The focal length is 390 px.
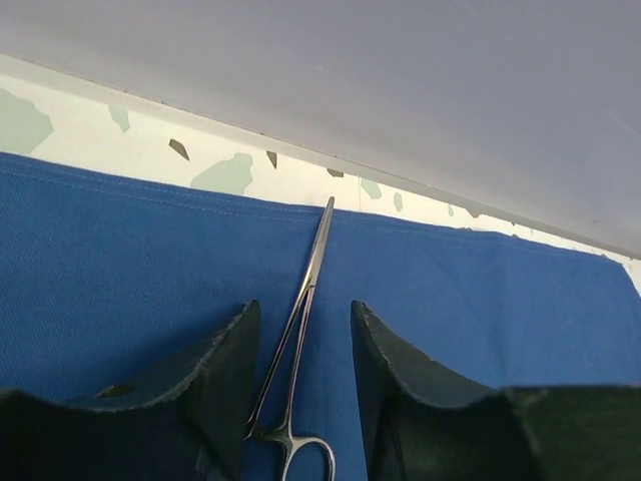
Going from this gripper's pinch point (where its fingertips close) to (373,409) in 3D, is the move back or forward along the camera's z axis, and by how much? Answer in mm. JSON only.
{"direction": "back", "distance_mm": 66}

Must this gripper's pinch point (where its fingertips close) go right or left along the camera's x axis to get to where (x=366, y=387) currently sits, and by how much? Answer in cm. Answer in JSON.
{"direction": "right", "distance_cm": 1.7}

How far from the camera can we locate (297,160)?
18.8 centimetres

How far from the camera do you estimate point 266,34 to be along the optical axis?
0.145 metres

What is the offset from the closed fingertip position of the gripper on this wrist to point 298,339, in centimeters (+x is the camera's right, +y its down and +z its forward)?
(-0.3, 1.4, 0.9)

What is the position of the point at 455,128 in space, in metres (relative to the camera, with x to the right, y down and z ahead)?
(0.068, -0.061, 0.207)

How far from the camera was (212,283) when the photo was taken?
0.472ft

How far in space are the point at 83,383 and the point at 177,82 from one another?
4.62 inches

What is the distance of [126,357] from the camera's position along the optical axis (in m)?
0.122

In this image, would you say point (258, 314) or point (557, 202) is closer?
point (258, 314)

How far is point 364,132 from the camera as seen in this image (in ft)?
0.669

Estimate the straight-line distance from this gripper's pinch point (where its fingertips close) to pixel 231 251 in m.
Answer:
0.036

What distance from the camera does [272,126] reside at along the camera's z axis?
0.189 meters

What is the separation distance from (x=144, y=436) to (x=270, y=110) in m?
0.158

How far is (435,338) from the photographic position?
0.202m

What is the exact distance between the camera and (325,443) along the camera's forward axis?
150mm

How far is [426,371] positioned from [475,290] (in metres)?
0.164

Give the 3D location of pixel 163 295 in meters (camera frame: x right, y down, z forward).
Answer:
(-0.056, 0.018, 0.133)

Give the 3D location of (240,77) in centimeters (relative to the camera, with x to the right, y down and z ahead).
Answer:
(-3.6, -7.0, 16.4)

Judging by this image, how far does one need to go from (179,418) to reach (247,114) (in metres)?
0.148

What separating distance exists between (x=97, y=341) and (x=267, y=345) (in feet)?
0.189

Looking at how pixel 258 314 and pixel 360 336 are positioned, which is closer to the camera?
pixel 360 336

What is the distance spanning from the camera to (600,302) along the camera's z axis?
327mm

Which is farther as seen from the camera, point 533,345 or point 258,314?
point 533,345

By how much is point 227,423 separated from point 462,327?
160 mm

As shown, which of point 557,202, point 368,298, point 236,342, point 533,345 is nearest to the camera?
point 236,342

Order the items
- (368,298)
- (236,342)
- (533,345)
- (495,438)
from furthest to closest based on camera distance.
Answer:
(533,345) → (368,298) → (236,342) → (495,438)
